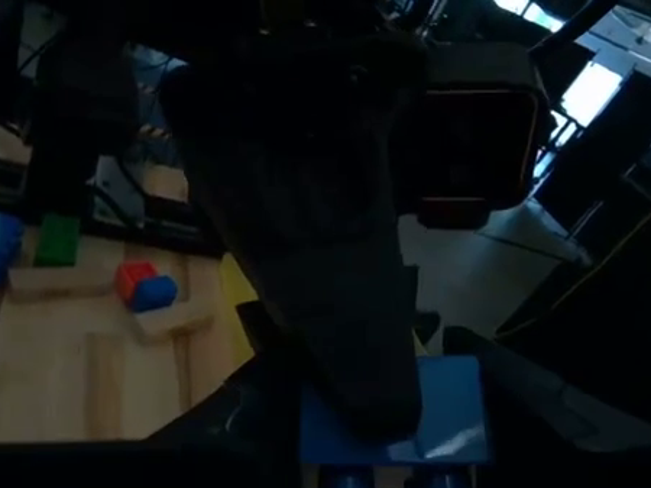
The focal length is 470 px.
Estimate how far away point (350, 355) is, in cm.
7.8
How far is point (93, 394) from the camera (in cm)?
35.6
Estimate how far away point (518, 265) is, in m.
3.660
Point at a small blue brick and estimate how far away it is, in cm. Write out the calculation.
Location: (155, 290)
Edge pixels: (132, 298), (177, 288)
Size in pixels = sqrt((177 - 132)**2 + (298 - 288)**2) = 46 px
Physical size ~ 4.0 cm
Distance from the camera = focal length * physical size / size in pixels = 470 * 4.0 / 46 = 40.9 cm
